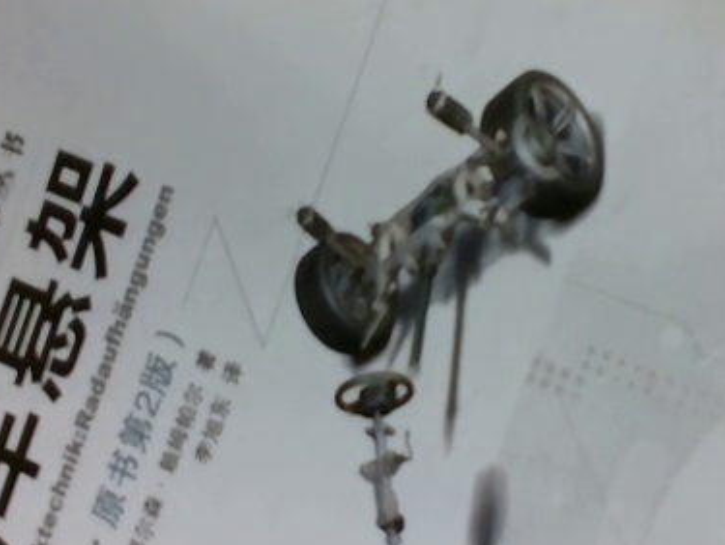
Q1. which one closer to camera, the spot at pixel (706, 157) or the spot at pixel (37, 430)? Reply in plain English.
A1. Pretty sure it's the spot at pixel (706, 157).

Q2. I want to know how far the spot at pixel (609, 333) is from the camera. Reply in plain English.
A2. Estimated at 19.4 cm.

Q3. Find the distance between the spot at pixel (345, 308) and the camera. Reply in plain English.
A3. About 21.5 cm from the camera.

